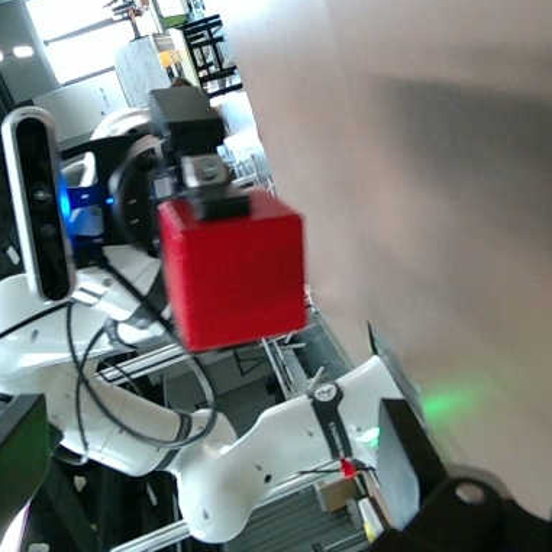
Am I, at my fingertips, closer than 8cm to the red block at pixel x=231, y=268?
No

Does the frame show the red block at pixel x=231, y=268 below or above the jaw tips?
Above

